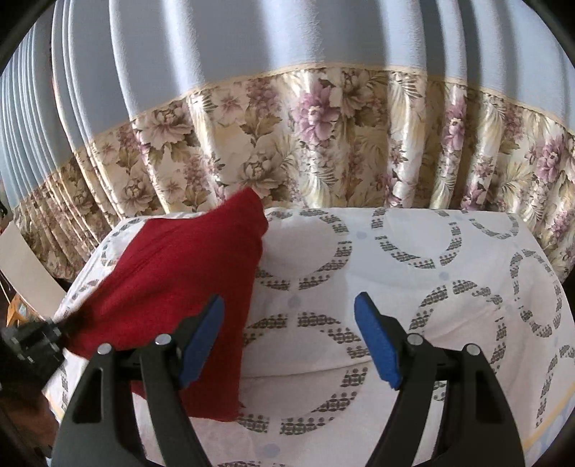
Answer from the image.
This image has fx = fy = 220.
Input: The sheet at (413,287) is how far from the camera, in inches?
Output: 9.5 in
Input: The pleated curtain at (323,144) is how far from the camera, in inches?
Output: 15.7 in
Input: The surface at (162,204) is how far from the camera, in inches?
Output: 24.5 in
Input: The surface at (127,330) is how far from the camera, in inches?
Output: 6.0 in
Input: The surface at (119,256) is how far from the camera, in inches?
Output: 14.5 in
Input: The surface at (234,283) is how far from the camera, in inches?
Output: 7.9 in
